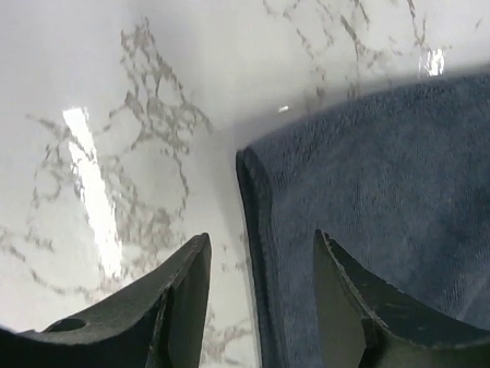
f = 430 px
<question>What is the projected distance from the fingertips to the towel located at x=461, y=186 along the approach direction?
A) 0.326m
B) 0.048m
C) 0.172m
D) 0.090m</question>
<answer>B) 0.048m</answer>
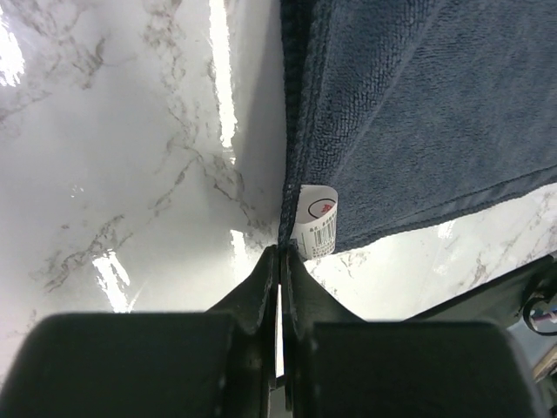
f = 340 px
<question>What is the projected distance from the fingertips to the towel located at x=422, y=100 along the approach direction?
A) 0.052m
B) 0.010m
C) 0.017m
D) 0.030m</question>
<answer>A) 0.052m</answer>
